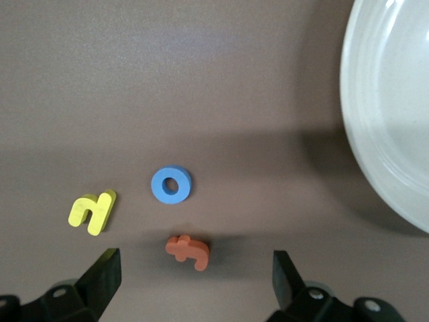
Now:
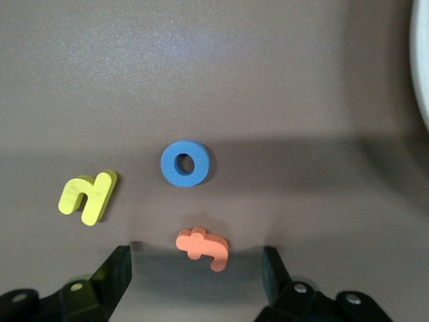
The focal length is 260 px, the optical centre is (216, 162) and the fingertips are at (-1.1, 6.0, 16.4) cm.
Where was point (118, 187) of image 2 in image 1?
[117, 203]
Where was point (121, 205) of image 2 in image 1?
[120, 218]
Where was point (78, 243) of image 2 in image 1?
[85, 249]
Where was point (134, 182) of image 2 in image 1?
[130, 199]
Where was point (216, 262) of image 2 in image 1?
[199, 263]
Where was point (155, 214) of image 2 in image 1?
[148, 224]
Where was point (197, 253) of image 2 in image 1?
[182, 257]
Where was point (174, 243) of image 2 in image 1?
[164, 247]
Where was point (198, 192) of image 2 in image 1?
[182, 206]
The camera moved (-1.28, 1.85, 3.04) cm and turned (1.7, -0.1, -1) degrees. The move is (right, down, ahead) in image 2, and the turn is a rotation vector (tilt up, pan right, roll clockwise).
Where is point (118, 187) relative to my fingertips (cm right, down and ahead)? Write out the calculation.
In image 1: (117, 203)
Lens distortion: small
Without the rotation = (117, 203) rotated by (-1.7, 0.1, 1) degrees = (116, 209)
Shift in y = 209 - 187 = 22 px
Pixels from centre = 209 - 162 = 47 px
Depth = (focal length * move down - pixels from centre * move ahead) / shift = (260 * 1.85 - 47 * 3.04) / 22 = (481 - 142.88) / 22 = 338.12 / 22 = 15.4 cm
Right of the camera = (x - centre x) * depth / focal length = (118 - 216) * 15.4 / 260 = -5.8 cm
Down from the camera = (y - centre y) * depth / focal length = (187 - 162) * 15.4 / 260 = 1.5 cm
Offset = (right, down, depth) - fingertips = (-5.8, 1.5, 15.4) - (-1.1, 6.0, 16.4) = (-4.7, -4.5, -1.0) cm
Between the fingers? no
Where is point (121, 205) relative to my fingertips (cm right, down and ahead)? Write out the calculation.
In image 1: (120, 218)
Lens distortion: small
Without the rotation = (120, 218) rotated by (-1.7, 0.1, 1) degrees = (119, 224)
Shift in y = 224 - 205 = 19 px
Pixels from centre = 224 - 162 = 62 px
Depth = (focal length * move down - pixels from centre * move ahead) / shift = (260 * 1.85 - 62 * 3.04) / 19 = (481 - 188.48) / 19 = 292.52 / 19 = 15.4 cm
Right of the camera = (x - centre x) * depth / focal length = (121 - 216) * 15.4 / 260 = -5.6 cm
Down from the camera = (y - centre y) * depth / focal length = (205 - 162) * 15.4 / 260 = 2.5 cm
Offset = (right, down, depth) - fingertips = (-5.6, 2.5, 15.4) - (-1.1, 6.0, 16.4) = (-4.5, -3.5, -1.0) cm
Between the fingers? no
